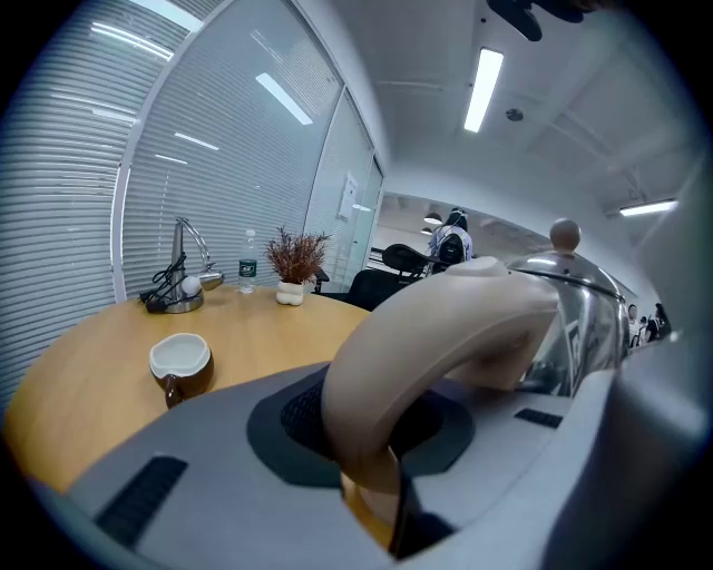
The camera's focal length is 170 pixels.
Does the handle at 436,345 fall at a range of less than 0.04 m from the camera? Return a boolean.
False
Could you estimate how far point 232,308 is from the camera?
0.44 m
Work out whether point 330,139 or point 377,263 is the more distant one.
Point 377,263
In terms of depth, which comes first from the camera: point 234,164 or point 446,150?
Point 234,164
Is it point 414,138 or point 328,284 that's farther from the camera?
Point 414,138
